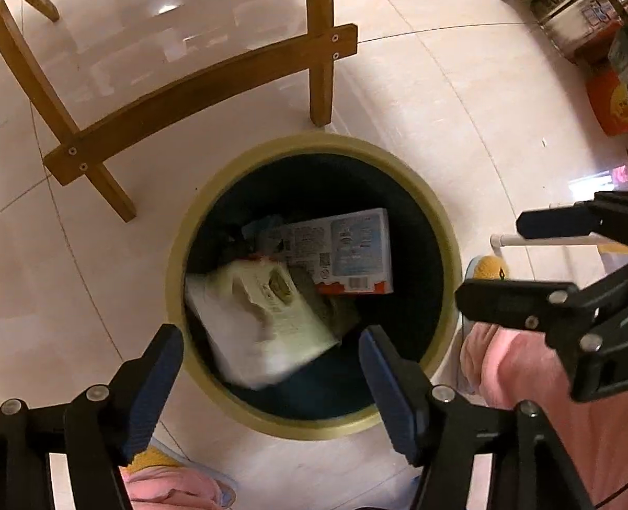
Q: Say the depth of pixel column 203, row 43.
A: 19.7in
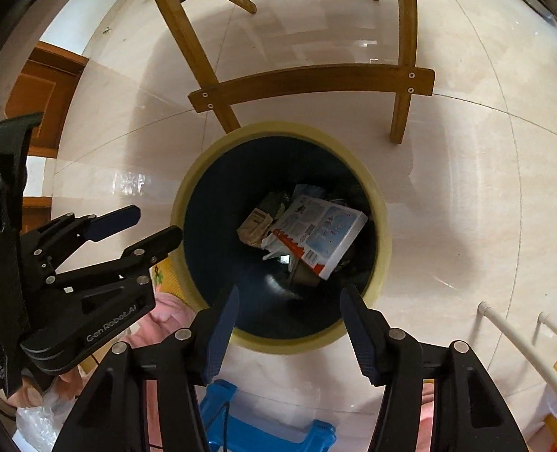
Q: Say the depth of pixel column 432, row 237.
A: 14.2in
